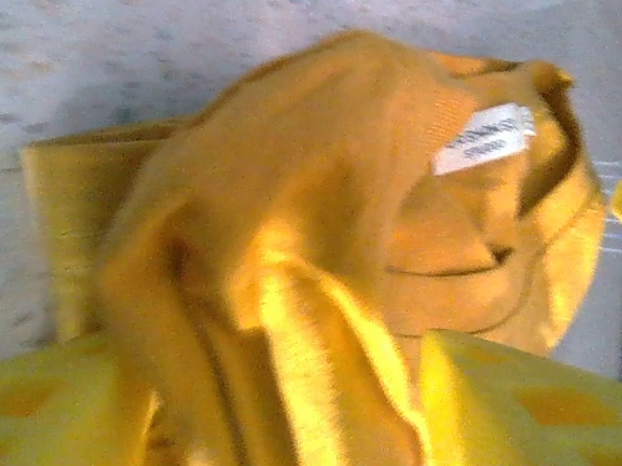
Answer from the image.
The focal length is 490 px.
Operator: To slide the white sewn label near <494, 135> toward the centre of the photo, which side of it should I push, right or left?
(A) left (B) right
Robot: B
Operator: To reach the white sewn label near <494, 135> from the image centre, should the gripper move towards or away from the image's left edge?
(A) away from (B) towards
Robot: A
